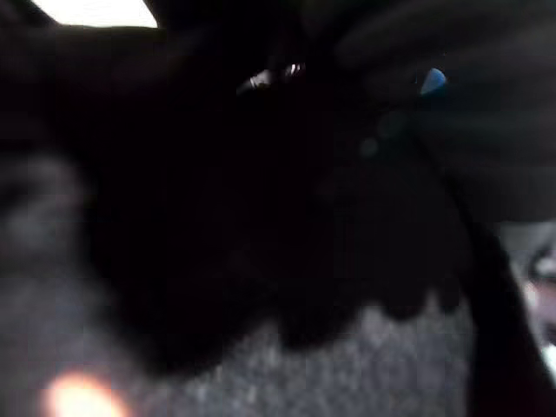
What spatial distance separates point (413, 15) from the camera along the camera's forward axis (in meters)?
0.069

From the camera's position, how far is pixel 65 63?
0.202 feet

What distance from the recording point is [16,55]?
61 mm

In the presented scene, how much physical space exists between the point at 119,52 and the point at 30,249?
4.9 cm

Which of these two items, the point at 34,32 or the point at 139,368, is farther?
the point at 34,32

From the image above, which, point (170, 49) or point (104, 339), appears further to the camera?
point (170, 49)

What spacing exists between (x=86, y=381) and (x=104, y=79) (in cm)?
6.3

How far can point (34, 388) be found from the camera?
0.047 meters

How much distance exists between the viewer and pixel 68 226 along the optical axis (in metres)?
0.053

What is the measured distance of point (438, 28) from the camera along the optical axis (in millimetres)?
67

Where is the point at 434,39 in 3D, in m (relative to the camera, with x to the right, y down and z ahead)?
(0.036, -0.044, 0.065)

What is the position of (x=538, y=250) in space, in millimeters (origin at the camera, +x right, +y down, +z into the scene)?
(93, 10, 100)

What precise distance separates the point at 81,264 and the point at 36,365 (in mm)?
20

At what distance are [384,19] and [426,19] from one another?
1.8 centimetres

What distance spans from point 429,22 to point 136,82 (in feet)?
0.249

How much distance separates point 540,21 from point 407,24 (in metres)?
0.043

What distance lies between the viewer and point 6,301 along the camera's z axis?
0.047 meters

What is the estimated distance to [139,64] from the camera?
66 mm

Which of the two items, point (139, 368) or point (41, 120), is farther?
point (41, 120)

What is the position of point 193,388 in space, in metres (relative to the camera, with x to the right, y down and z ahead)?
(-0.015, 0.027, 0.045)

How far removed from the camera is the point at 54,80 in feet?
0.200
